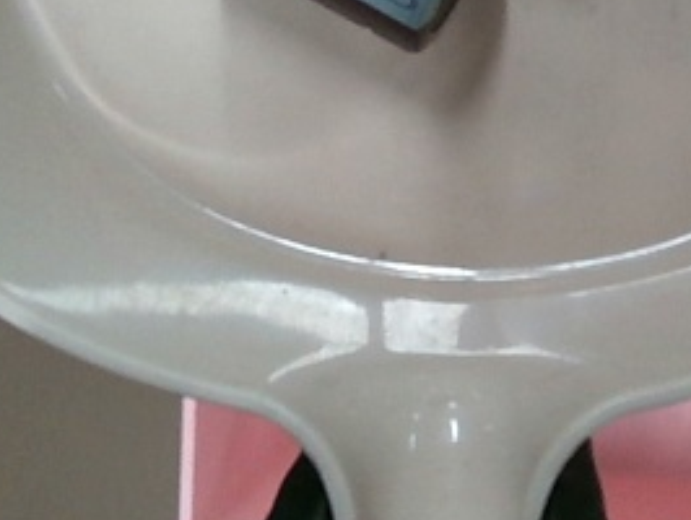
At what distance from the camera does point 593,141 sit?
0.193m

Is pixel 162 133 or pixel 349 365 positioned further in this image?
pixel 162 133

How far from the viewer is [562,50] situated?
0.634ft

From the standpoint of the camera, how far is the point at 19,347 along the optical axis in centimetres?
46.2

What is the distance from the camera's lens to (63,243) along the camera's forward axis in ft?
0.591

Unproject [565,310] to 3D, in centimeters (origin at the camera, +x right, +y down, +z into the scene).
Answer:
(4.0, 0.9, 18.1)

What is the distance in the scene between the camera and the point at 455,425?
0.152 m

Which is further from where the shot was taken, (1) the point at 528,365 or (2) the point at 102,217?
(2) the point at 102,217

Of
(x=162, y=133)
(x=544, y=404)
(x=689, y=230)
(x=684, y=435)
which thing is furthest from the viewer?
(x=684, y=435)

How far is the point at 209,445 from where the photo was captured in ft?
1.183

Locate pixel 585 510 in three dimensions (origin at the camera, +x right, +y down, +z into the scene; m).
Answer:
(0.032, 0.033, 0.134)

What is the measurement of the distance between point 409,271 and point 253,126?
0.044 meters

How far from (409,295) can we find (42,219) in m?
0.066

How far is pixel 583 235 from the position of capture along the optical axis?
7.66 inches

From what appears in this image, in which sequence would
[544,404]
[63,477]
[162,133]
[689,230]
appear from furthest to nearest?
[63,477], [162,133], [689,230], [544,404]

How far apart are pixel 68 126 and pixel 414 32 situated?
0.072 meters

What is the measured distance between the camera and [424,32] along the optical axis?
7.37 inches

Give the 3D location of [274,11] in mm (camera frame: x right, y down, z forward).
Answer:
(-14, -51, 207)

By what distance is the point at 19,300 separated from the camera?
0.160 meters

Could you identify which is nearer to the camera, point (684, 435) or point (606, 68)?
point (606, 68)

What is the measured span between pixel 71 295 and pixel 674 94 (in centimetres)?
11.4

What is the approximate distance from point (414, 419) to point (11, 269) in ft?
0.219

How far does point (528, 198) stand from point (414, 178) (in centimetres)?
2.3
